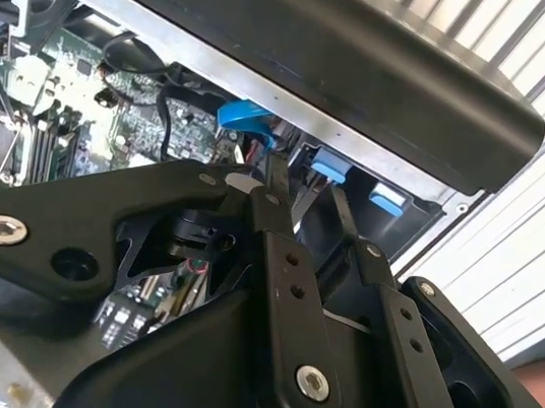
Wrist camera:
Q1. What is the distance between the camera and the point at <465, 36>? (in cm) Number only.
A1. 26.9

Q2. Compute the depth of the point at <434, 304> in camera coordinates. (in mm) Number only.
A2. 108

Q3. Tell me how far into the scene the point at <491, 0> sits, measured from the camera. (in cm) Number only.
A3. 25.3

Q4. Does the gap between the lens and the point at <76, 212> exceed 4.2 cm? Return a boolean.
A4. true

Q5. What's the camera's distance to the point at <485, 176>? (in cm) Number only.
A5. 15.5

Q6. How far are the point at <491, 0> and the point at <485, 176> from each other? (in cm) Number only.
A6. 16.7

